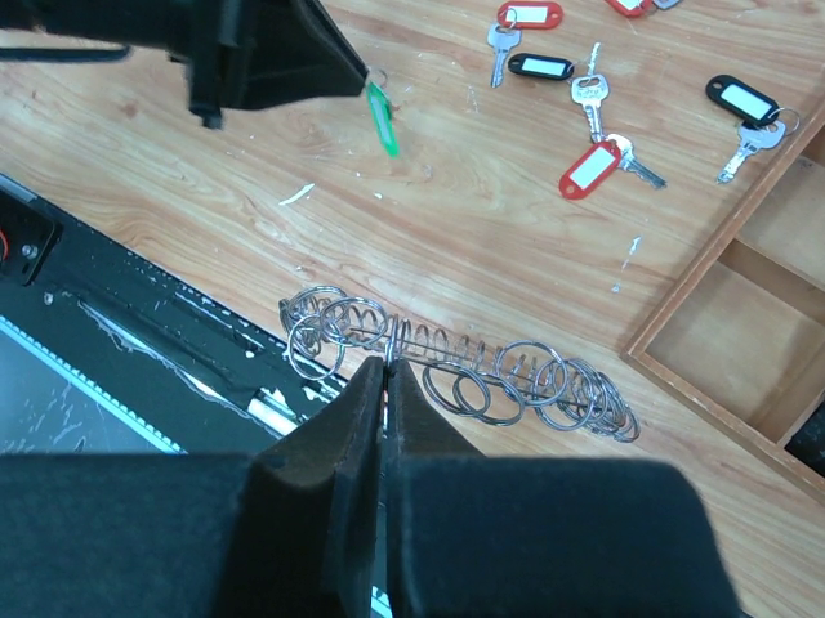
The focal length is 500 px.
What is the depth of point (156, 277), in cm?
44.3
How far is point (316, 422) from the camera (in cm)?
9.5
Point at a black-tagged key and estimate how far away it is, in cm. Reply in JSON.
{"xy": [726, 90], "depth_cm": 33.2}
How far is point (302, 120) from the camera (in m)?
0.424
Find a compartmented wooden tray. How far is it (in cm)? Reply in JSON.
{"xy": [731, 341], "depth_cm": 31.3}
